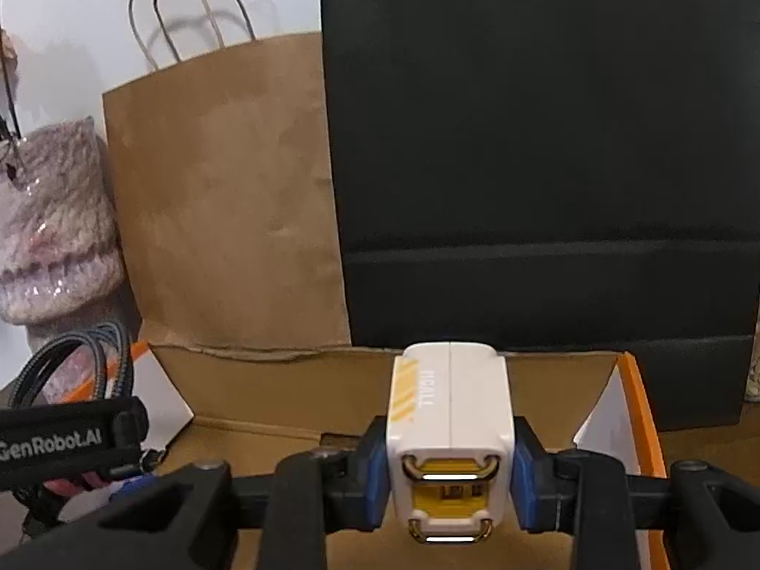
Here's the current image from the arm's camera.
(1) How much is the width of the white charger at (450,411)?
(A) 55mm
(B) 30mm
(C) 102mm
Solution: B
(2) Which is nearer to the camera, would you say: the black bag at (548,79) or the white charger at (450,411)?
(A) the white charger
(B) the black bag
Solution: A
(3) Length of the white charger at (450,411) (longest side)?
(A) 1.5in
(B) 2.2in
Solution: B
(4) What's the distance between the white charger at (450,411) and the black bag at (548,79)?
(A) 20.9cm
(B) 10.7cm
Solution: A
